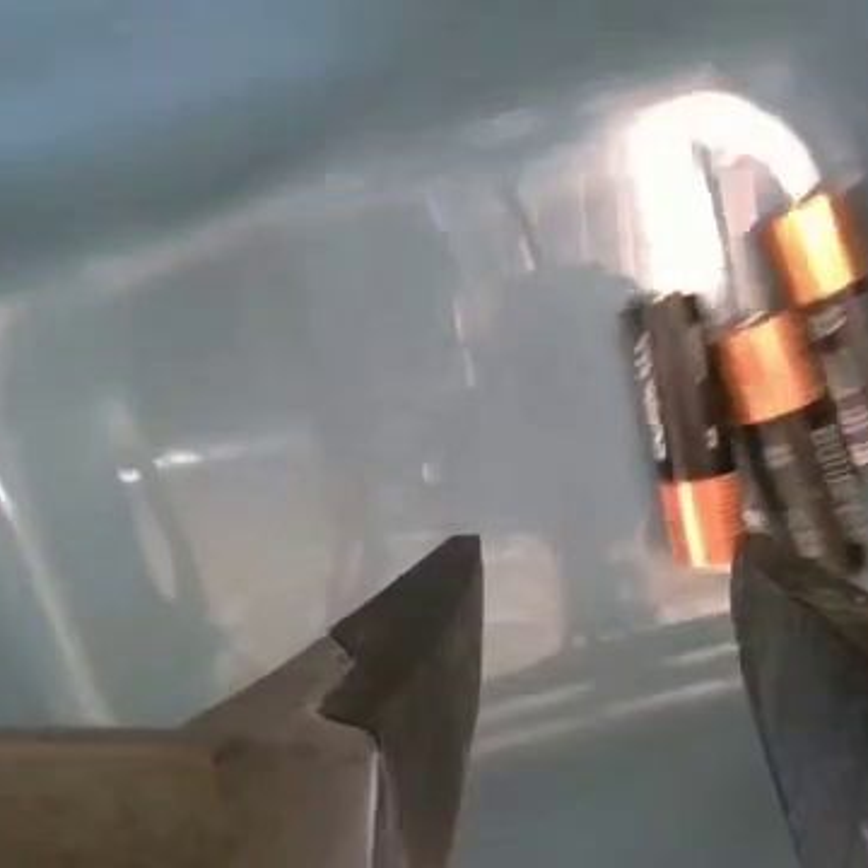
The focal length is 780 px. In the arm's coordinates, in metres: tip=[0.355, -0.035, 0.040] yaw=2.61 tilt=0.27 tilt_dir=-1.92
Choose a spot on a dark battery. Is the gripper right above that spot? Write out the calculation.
Dark battery: pixel (784, 408)
Where the gripper would land: (597, 522)
Offset right in the picture ≈ 0.030 m
Offset up in the picture ≈ 0.022 m
Picture right, in the arm's axes = (cos(yaw), sin(yaw)) = (cos(2.61), sin(2.61)) = (-0.862, 0.507)
Picture up, in the arm's axes = (-sin(yaw), cos(yaw)) = (-0.507, -0.862)
Move = offset right × picture right + offset up × picture up = 0.030 × (-0.862, 0.507) + 0.022 × (-0.507, -0.862) = (-0.037, -0.004) m
Goal = tip + move = (0.355, -0.035) + (-0.037, -0.004) = (0.318, -0.039) m
Length of the move = √((-0.037)² + (-0.004)²) = 0.037 m
Lined up (within 0.02 m)? 0.037 ≥ 0.02, so no
